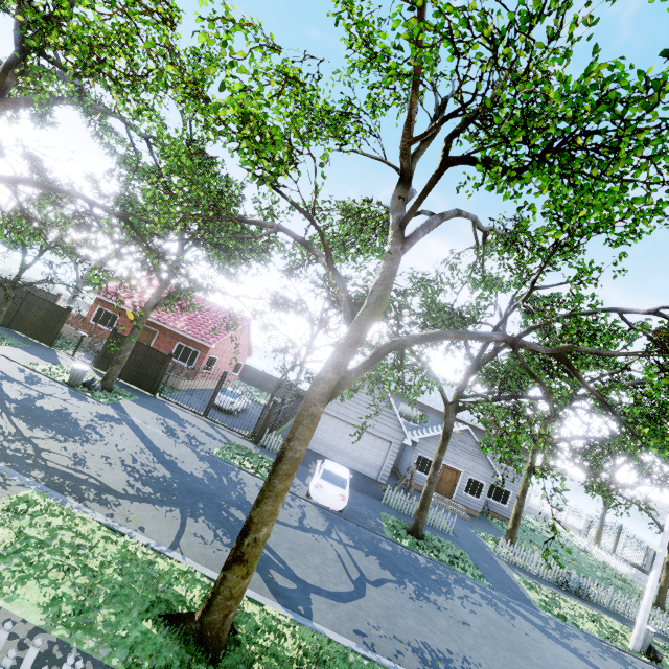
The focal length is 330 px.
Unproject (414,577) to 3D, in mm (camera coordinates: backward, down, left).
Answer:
(-11742, 8531, -2807)

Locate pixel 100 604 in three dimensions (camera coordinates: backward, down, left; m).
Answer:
(-5.66, 4.57, 3.95)

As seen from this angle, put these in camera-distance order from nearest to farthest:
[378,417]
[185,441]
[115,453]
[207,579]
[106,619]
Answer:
[106,619], [207,579], [115,453], [185,441], [378,417]

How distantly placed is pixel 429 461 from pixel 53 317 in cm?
2666

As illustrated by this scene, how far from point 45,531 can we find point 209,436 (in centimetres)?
1016

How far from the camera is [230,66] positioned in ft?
16.5

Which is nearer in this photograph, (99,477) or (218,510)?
(99,477)

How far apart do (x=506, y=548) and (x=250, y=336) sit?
2539 centimetres

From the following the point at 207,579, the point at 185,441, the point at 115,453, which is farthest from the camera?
the point at 185,441

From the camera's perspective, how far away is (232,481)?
13.0 meters

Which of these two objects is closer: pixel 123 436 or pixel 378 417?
pixel 123 436

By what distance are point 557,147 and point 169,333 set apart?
25939mm

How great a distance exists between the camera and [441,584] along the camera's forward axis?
12102mm

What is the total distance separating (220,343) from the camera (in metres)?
26.8

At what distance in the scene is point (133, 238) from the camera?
18766 mm

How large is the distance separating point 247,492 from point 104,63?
44.6 ft

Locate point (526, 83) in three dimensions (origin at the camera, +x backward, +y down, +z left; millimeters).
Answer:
(-5531, -4157, -3172)

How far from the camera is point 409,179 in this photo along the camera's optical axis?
7762mm

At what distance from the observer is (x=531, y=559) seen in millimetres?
17672

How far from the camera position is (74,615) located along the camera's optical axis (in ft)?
17.4

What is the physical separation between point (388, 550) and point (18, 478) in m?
12.0

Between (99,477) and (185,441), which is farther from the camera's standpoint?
(185,441)

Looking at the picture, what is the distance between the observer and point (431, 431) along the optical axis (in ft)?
85.1
